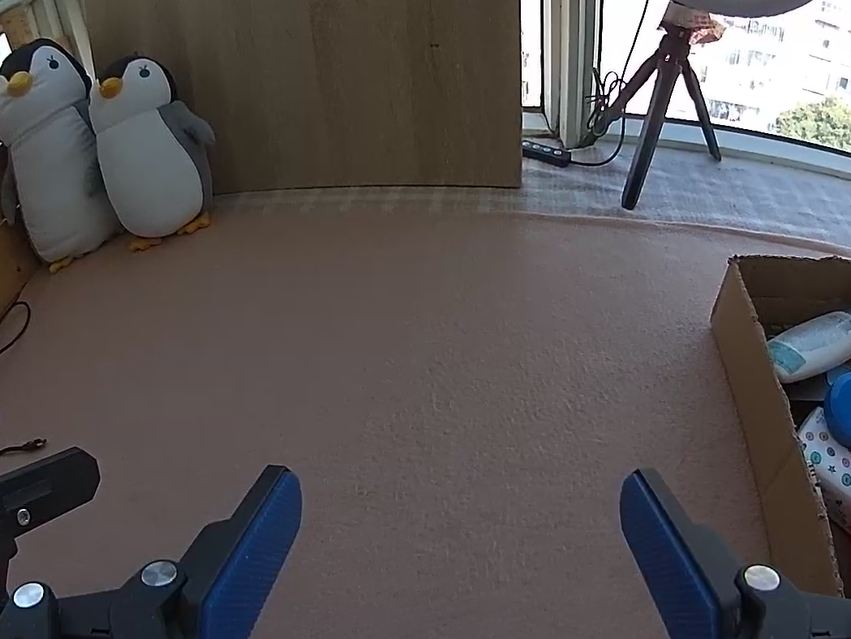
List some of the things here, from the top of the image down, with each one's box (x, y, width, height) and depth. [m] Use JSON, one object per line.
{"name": "black tripod", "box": [596, 2, 125, 208], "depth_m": 0.411}
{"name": "penguin plush toy", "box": [90, 55, 124, 195], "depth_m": 0.427}
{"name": "black power strip", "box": [522, 140, 50, 27], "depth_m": 0.536}

